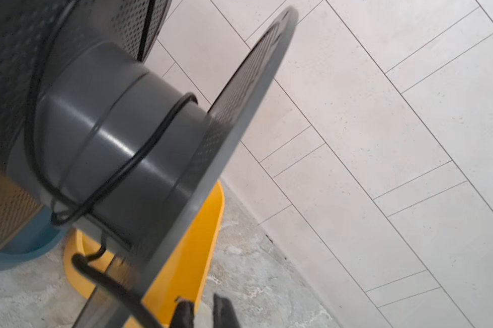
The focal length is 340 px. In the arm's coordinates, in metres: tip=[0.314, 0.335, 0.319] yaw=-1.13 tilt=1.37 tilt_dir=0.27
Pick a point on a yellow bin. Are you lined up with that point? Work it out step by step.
Yellow bin: pixel (179, 282)
Where the gripper would land if it went straight down: below the image
Error right in the image: about 0.185 m
Error up in the image: about 0.163 m
Image right, in the arm's axes = (cos(yaw), sin(yaw)) = (cos(-1.13), sin(-1.13)) = (0.427, -0.904)
Image up, in the arm's axes = (-sin(yaw), cos(yaw)) = (0.904, 0.427)
Move = error right * image right + error up * image up = 0.185 * (0.427, -0.904) + 0.163 * (0.904, 0.427) = (0.226, -0.098) m
Target = tip + move = (0.314, 0.335) + (0.226, -0.098) = (0.540, 0.237) m
Distance to move = sqrt(0.226^2 + (-0.098)^2) = 0.246 m
Lined up (within 0.02 m)? 0.246 >= 0.02, so no
